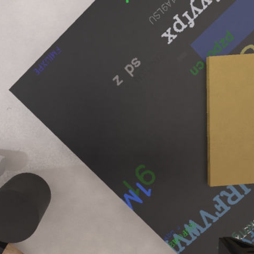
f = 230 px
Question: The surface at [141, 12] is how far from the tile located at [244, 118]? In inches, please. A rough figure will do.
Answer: Estimated: 3in.

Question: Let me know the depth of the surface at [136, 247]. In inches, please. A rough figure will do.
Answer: Maybe 6in.

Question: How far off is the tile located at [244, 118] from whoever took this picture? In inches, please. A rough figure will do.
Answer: I'd say 5in.

